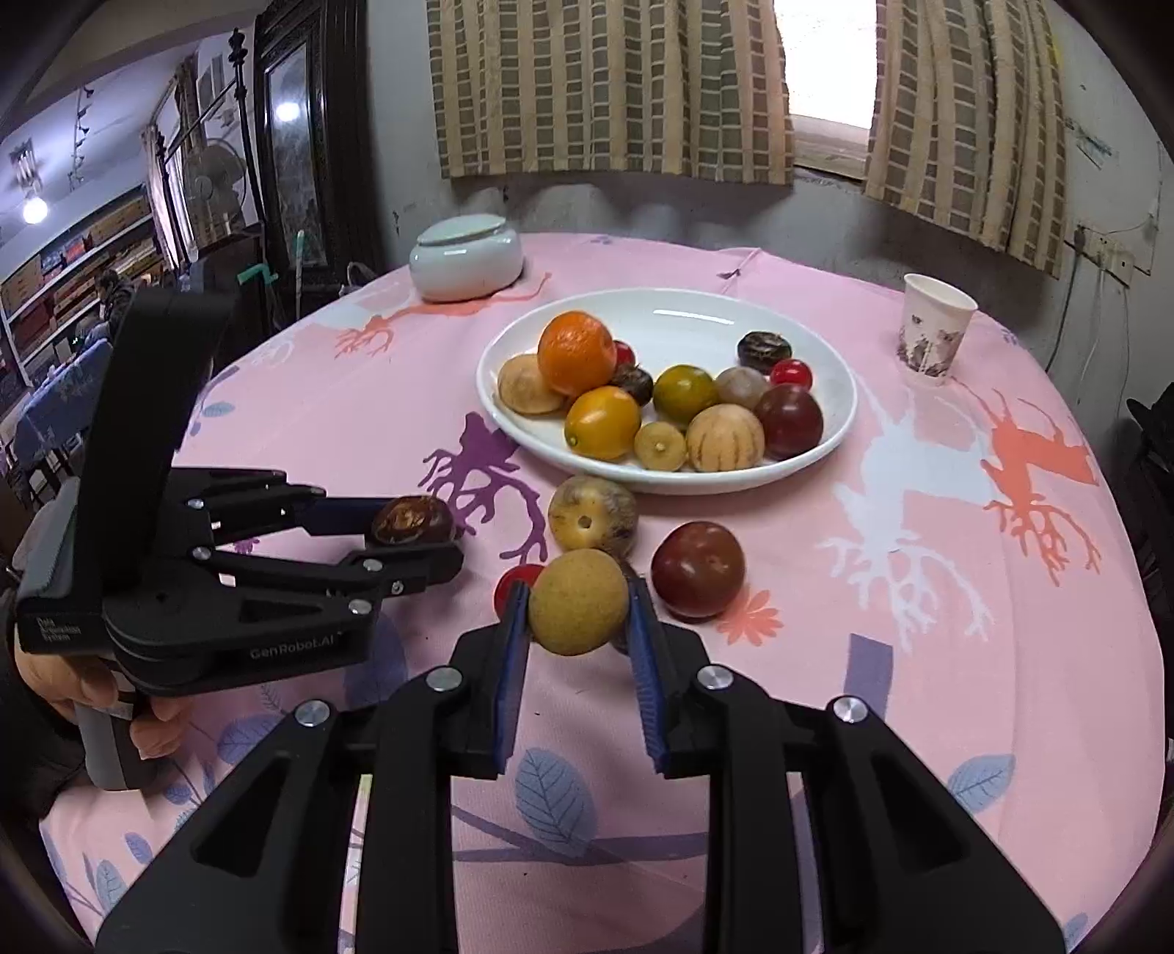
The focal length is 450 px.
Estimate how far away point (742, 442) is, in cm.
21.2
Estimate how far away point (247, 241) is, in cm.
126.2
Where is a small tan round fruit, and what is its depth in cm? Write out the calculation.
Pixel: (578, 602)
Endpoints: (529, 602), (629, 602)
Apparent size = 629 - 529 = 100 px
Physical size ≈ 2.5 cm
Distance = focal length * physical size / apparent size = 450 * 2.5 / 100 = 11.2 cm
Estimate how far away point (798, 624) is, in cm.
17.5
